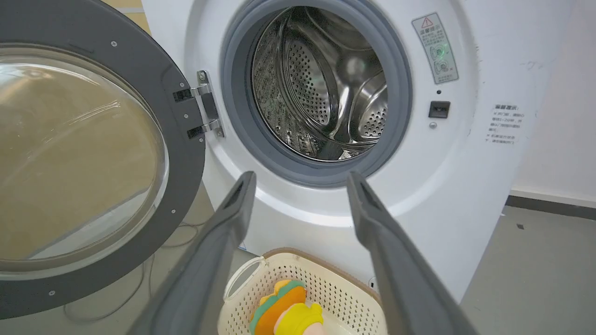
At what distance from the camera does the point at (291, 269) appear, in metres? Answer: 0.548 m
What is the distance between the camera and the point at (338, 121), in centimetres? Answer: 76.0 cm
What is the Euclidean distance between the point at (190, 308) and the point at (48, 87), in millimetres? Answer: 406 mm
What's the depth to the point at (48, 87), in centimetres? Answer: 28.5 cm
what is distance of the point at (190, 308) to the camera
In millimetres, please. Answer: 57 mm
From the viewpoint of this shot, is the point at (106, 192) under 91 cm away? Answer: yes
